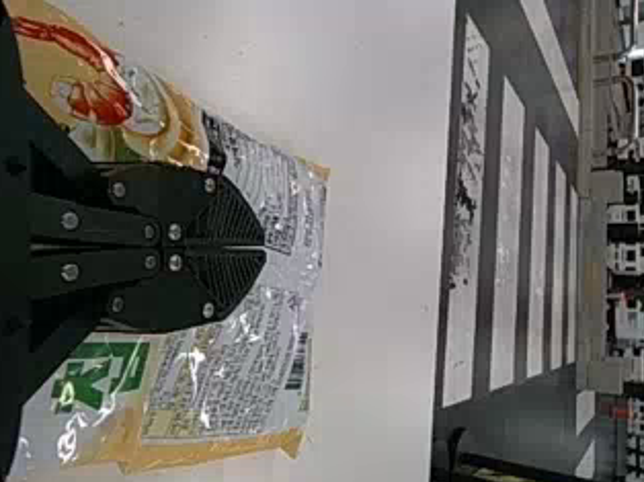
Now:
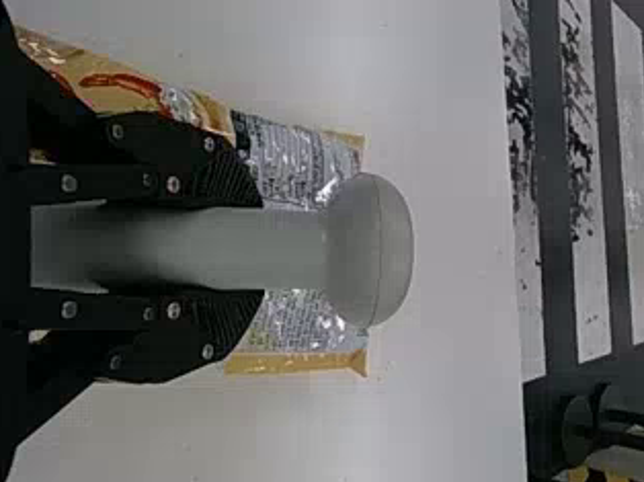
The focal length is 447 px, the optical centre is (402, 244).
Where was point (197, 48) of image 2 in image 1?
[150, 21]
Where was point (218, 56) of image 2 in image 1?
[174, 38]
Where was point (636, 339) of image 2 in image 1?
[492, 385]
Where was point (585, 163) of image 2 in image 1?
[469, 216]
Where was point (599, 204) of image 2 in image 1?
[476, 256]
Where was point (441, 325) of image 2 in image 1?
[369, 386]
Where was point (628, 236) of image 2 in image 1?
[495, 289]
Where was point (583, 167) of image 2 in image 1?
[466, 219]
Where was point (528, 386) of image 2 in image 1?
hidden
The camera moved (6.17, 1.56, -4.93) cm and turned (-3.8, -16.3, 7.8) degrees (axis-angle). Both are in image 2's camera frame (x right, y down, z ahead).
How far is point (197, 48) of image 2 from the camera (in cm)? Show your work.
Match in image 1: (150, 21)
Lens distortion: small
Corrected for the turn = (150, 21) rotated by (3.8, 16.3, -7.8) degrees = (266, 37)
Disparity in x = 266 − 197 = 69 px
Pixels from centre = 266 − 402 = -136 px
Depth = (focal length × move right − pixels from centre × move ahead) / disparity = (447 × 6.17 − (-136) × (-4.93)) / 69 = (2757.99 − 670.48) / 69 = 2087.51 / 69 = 30.3 cm
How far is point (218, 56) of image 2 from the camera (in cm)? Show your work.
Match in image 1: (174, 38)
Lens distortion: small
Corrected for the turn = (174, 38) rotated by (3.8, 16.3, -7.8) degrees = (288, 47)
Disparity in x = 288 − 218 = 70 px
Pixels from centre = 288 − 402 = -114 px
Depth = (focal length × move right − pixels from centre × move ahead) / disparity = (447 × 6.17 − (-114) × (-4.93)) / 70 = (2757.99 − 562.02) / 70 = 2195.97 / 70 = 31.4 cm
